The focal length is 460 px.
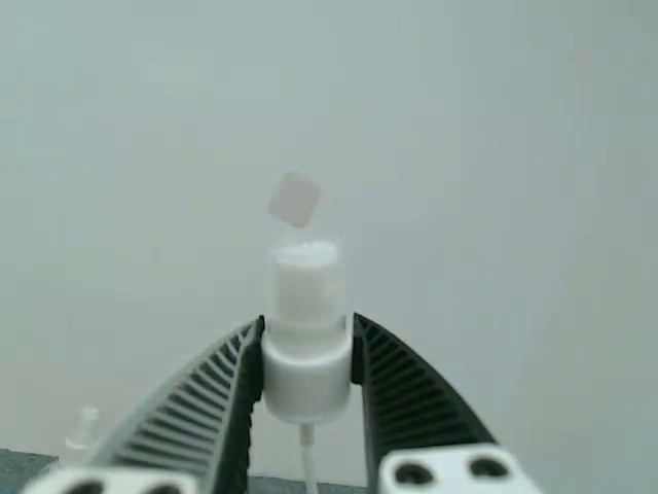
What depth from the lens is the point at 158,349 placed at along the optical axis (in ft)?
1.798

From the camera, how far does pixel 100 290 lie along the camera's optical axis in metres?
0.505

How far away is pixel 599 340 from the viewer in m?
0.675

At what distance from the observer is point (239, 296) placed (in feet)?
1.907

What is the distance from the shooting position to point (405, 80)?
1.800ft

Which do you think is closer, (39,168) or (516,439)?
(39,168)

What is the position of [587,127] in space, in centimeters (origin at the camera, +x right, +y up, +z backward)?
(31.9, 15.1, -57.1)

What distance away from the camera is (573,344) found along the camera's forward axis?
2.215 ft

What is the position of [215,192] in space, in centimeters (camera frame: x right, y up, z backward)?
(-13.1, 6.6, -54.1)

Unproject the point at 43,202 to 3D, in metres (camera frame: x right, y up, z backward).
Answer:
(-0.284, 0.048, -0.466)

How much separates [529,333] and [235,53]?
0.537 metres

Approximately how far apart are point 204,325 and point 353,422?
28.2cm

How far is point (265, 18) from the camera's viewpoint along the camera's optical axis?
50.9 centimetres

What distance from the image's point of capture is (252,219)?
568mm

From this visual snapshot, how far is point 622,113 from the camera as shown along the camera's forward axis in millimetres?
565

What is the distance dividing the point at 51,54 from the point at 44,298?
243 mm

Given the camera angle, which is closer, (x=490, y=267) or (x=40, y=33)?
(x=40, y=33)

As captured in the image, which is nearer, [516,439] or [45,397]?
[45,397]

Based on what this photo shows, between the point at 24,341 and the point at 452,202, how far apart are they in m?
0.511

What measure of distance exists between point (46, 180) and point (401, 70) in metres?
0.402

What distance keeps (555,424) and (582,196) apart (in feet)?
1.172
